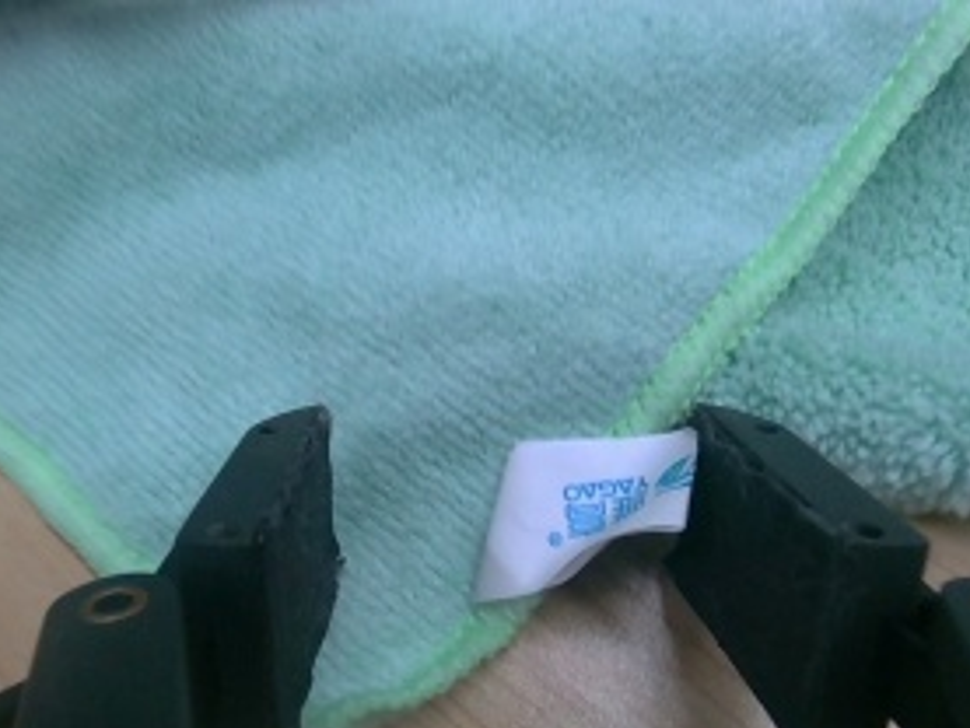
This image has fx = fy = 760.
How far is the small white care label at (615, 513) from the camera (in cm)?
9.3
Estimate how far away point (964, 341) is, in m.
0.104
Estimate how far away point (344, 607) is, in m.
0.098
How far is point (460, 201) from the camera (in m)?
0.125
